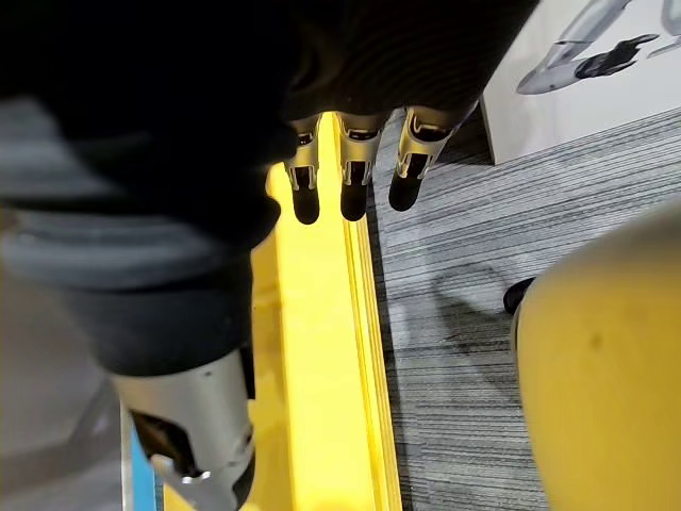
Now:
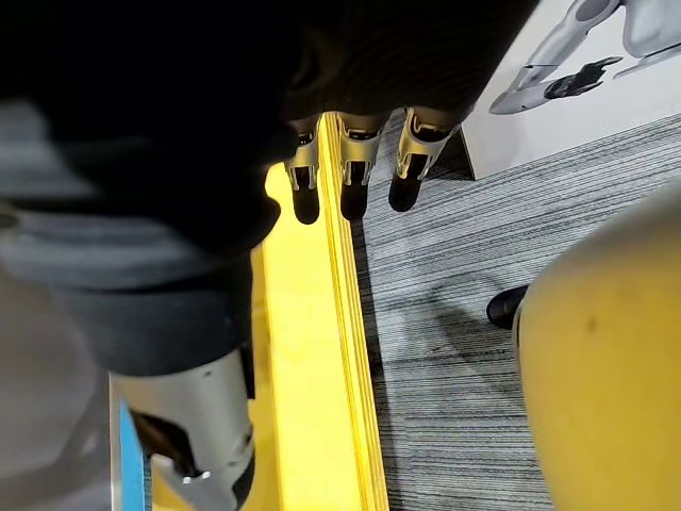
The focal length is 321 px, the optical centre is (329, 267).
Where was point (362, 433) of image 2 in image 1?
[375, 420]
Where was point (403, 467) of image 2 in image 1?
[413, 454]
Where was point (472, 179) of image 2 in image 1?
[492, 164]
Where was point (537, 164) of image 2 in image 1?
[560, 149]
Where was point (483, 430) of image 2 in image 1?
[495, 419]
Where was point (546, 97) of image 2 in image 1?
[576, 76]
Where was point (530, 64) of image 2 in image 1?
[562, 40]
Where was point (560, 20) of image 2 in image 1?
out of view
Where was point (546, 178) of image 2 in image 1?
[569, 163]
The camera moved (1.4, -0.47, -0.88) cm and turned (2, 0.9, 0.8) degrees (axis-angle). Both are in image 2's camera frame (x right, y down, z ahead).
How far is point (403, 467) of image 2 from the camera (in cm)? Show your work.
In image 1: (413, 454)
Lens distortion: small
With the camera's turn undone = (413, 454) rotated by (-2, -0.9, -0.8) degrees = (412, 467)
Parallax in x = 412 - 403 = 9 px, too small to triangulate
Estimated depth ≈ 58.0 cm
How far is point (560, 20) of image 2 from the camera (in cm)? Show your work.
In image 1: out of view, so can't triangulate
Estimated depth ≈ 30.0 cm
